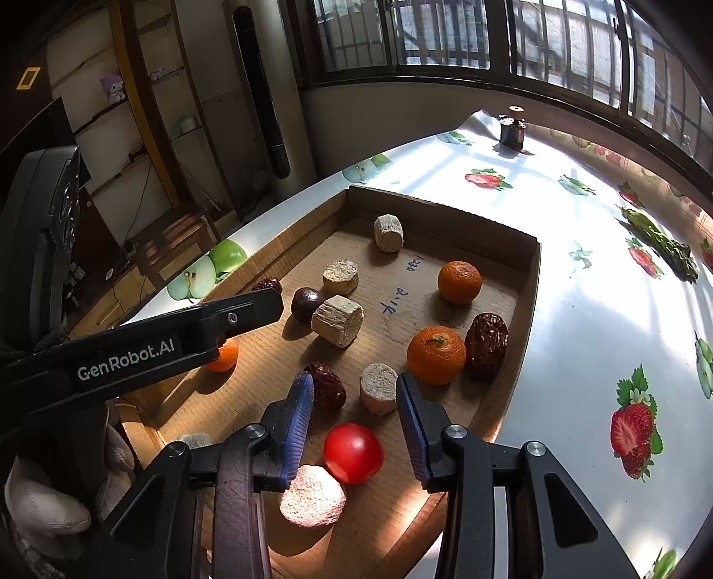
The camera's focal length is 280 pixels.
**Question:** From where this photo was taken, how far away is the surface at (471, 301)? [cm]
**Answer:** 19.8 cm

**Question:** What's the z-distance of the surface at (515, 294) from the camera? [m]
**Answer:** 0.198 m

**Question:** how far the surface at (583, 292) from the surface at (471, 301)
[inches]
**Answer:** 4.9 in

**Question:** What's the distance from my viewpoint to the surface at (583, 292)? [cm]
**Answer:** 18.7 cm

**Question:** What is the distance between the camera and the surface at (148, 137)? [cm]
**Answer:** 109.5 cm

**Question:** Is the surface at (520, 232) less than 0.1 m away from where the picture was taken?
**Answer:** Nope

